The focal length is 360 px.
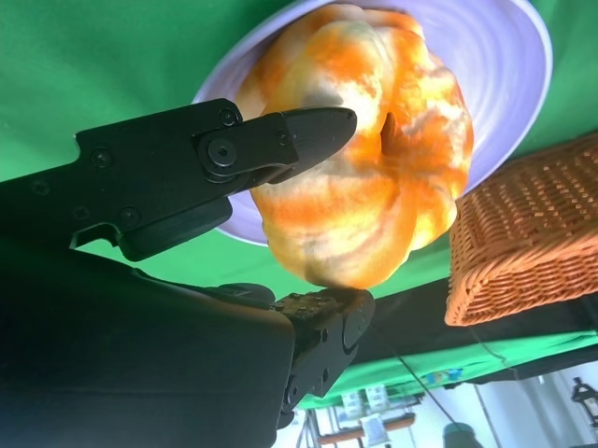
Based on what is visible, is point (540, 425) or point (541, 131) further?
point (540, 425)

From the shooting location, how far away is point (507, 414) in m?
1.622

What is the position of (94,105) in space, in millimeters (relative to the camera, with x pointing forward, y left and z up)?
(163, 94, 53)

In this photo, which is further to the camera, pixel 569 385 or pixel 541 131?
pixel 569 385

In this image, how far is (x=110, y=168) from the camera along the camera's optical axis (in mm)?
69

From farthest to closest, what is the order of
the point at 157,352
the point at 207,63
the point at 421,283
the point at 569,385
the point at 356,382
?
the point at 569,385 → the point at 356,382 → the point at 421,283 → the point at 207,63 → the point at 157,352

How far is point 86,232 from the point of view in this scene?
68 millimetres

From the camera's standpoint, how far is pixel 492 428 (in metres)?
1.644

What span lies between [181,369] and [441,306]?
853 mm

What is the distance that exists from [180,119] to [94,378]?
5.2cm

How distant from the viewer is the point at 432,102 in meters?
0.126

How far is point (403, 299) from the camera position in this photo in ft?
2.791

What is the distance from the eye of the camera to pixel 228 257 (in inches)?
12.13

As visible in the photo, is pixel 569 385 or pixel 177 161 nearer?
pixel 177 161

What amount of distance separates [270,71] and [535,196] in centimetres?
21.2

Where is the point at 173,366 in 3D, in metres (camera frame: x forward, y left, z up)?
(0.059, 0.021, -0.024)

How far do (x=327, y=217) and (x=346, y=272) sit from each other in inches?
0.75

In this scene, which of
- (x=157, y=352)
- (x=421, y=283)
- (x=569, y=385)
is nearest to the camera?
(x=157, y=352)

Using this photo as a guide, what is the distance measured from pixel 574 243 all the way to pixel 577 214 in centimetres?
2.7

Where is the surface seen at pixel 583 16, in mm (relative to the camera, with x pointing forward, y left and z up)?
(175, -136, 100)

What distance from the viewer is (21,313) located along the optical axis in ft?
0.156

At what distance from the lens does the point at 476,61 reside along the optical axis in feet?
0.522

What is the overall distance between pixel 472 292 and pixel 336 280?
177 millimetres
